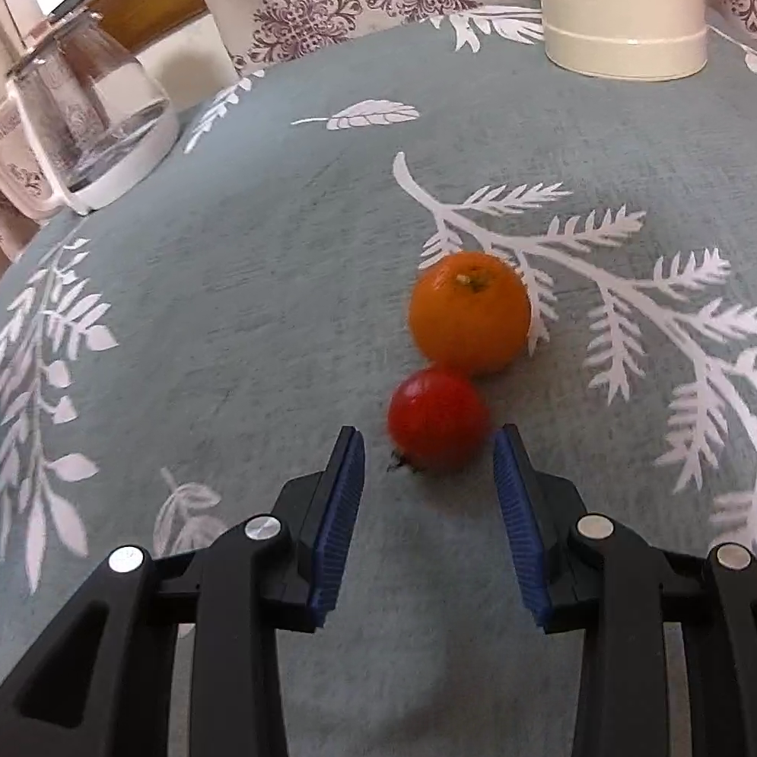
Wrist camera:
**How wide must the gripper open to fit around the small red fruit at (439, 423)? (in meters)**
0.03 meters

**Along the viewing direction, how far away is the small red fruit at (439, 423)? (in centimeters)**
12 centimeters

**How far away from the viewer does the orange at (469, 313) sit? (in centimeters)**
14 centimeters

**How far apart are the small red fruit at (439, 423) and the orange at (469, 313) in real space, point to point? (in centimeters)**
3 centimeters

